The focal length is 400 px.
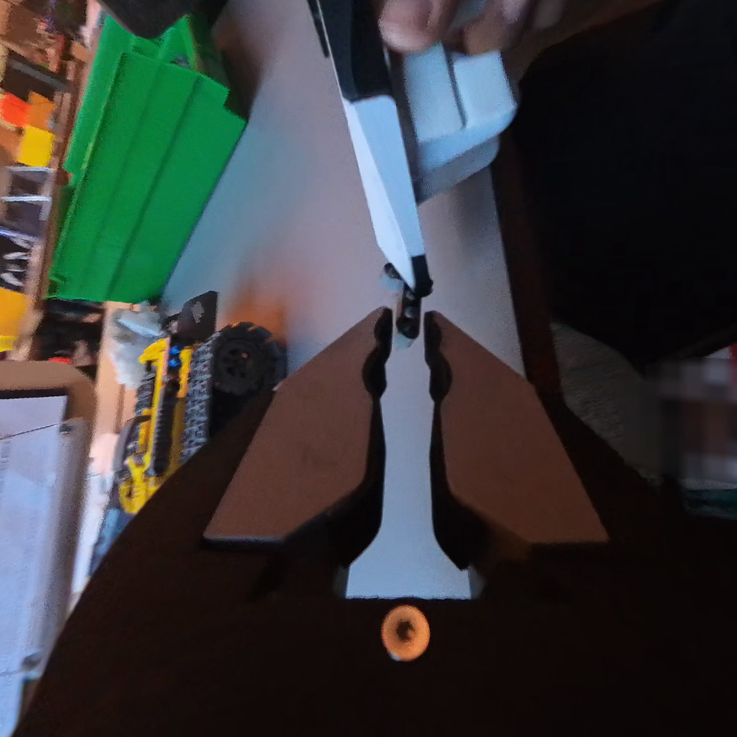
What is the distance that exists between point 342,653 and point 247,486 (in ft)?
0.113

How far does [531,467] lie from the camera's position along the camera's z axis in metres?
0.074

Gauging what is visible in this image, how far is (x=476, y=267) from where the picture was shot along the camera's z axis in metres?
0.169

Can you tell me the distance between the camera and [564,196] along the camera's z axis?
0.641 ft

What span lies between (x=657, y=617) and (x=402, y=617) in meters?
0.035

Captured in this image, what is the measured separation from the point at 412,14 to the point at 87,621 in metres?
0.155

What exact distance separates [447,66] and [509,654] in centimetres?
15.9

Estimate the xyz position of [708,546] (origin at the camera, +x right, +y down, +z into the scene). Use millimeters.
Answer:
(141, 73, 154)

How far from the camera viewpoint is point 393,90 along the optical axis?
12.9 centimetres

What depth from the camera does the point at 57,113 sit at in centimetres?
203.0

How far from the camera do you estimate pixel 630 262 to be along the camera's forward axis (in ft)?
0.613

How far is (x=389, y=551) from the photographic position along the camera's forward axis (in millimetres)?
188

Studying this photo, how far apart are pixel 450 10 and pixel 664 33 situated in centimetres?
16.0

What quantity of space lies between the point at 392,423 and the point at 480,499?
0.417 feet

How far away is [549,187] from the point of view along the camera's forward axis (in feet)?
0.640

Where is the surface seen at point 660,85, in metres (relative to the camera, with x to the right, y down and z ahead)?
(0.150, -0.144, 0.183)

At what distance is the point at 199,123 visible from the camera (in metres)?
0.374

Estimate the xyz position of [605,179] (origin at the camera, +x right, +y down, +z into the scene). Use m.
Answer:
(0.126, -0.100, 0.194)
